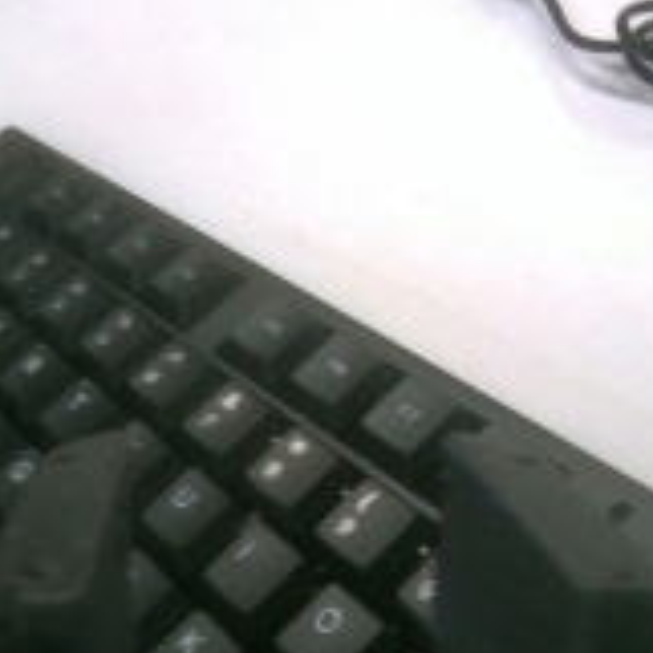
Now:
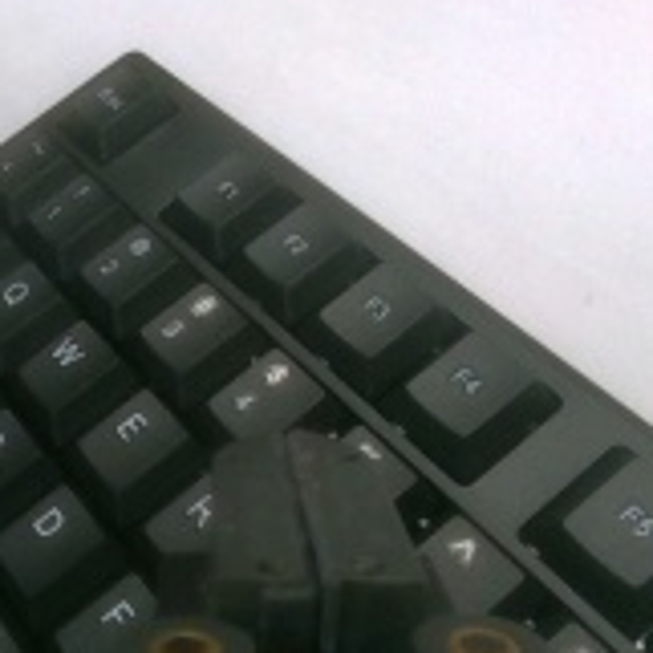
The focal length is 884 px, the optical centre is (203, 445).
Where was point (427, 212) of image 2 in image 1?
[203, 205]
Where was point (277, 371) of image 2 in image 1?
[80, 286]
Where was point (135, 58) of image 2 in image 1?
[11, 131]
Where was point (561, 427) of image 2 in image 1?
[242, 292]
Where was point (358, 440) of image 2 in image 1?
[123, 313]
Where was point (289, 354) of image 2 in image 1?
[91, 279]
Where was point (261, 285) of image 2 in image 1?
[76, 245]
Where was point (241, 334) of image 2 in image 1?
[61, 272]
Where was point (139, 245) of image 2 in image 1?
[3, 233]
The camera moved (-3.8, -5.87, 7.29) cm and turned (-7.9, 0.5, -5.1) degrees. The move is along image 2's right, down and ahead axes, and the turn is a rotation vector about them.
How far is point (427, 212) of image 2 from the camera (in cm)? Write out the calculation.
Match in image 1: (203, 205)
Lens distortion: small
Without the rotation = (203, 205) rotated by (7.9, -0.5, 5.1) degrees = (223, 69)
Disparity in x = 223 - 427 = -204 px
Pixels from centre = 223 - 203 = 20 px
Depth = (focal length · move right - pixels from centre · move ahead) / disparity = (884 · (-3.8) - 20 · 7.29) / (-204) = (-3359.2 - 145.8) / (-204) = -3505 / (-204) = 17.2 cm
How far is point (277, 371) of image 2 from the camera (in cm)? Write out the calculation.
Match in image 1: (80, 286)
Lens distortion: small
Without the rotation = (80, 286) rotated by (7.9, -0.5, 5.1) degrees = (88, 145)
Disparity in y = 145 - 371 = -226 px
Pixels from centre = 145 - 445 = -300 px
Depth = (focal length · move down - pixels from centre · move ahead) / disparity = (884 · (-5.87) - (-300) · 7.29) / (-226) = (-5189.08 - (-2187)) / (-226) = -3002.08 / (-226) = 13.3 cm
